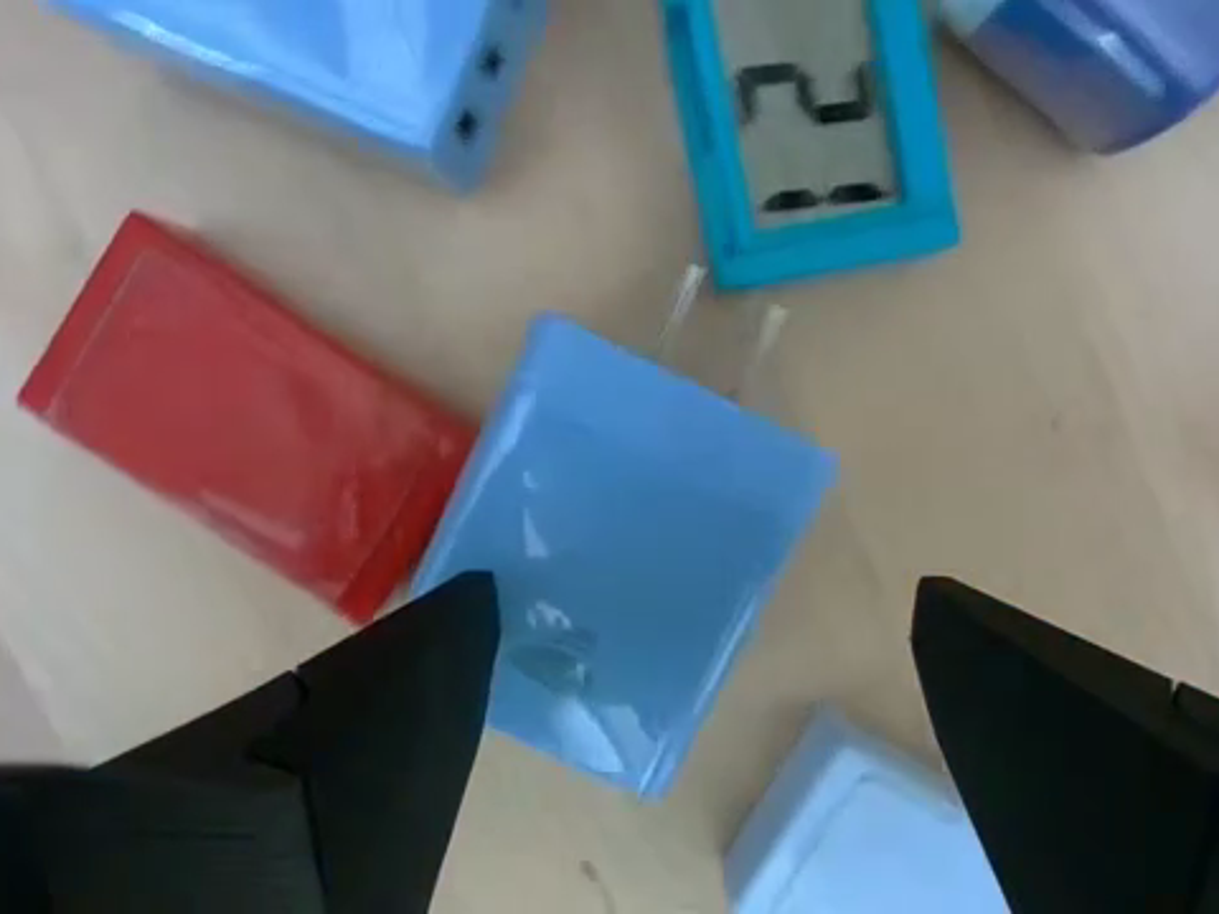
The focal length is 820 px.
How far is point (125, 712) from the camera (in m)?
0.146
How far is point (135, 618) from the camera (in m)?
0.144
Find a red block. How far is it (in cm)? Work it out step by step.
Location: (239, 445)
Endpoints: (192, 513), (314, 326)
Size in the image = sqrt((314 - 192)**2 + (513 - 326)**2) = 223 px
Real size ~ 3.6 cm
Depth = focal length * real size / size in the image = 820 * 3.6 / 223 = 13.2 cm
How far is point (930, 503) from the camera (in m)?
0.138
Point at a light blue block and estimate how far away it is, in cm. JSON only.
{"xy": [618, 572], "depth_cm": 10.6}
